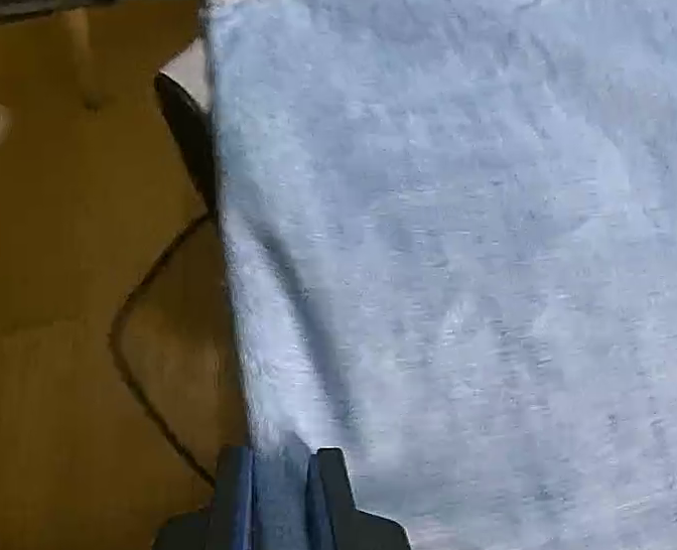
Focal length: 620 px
Please tell me the depth of the surface at x=553, y=105 as seen from the camera.
[A] 0.145 metres [B] 0.230 metres
-> [A] 0.145 metres
I'm trying to figure out how much farther back the surface at x=116, y=32 is than the surface at x=404, y=458. Any idea?
[A] 1.569 metres [B] 0.726 metres
-> [B] 0.726 metres
how far the surface at x=645, y=6 from the surface at x=553, y=105
[A] 0.040 metres [B] 0.078 metres [C] 0.109 metres [D] 0.056 metres
-> [D] 0.056 metres
